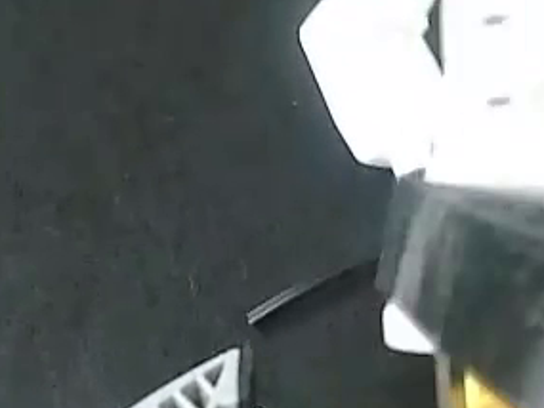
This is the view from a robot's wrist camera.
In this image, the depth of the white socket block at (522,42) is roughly 22.1 cm.
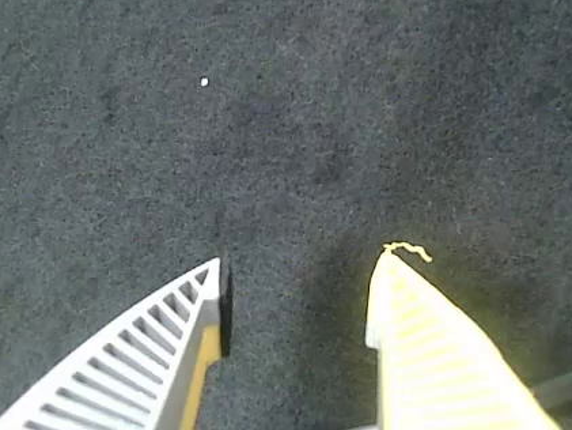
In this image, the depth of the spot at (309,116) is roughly 15.6 cm.
